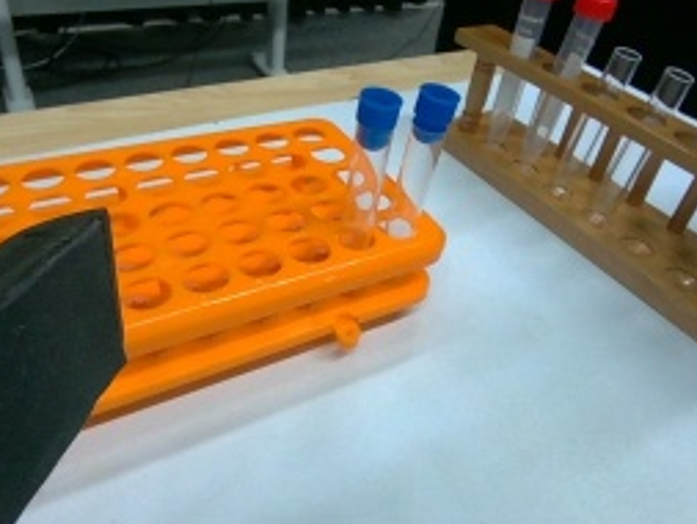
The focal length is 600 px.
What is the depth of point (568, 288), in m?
0.33
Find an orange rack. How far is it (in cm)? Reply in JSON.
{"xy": [246, 285], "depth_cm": 23.0}
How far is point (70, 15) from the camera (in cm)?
196.5
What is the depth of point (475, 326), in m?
0.29
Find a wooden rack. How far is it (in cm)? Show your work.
Pixel: (646, 246)
Edges: (590, 259), (662, 122)
Size in pixels = √((662 - 590)² + (259 - 122)²) = 155 px
Real size ≈ 8.6 cm
Depth = focal length × real size / size in pixels = 600 × 8.6 / 155 = 33.3 cm
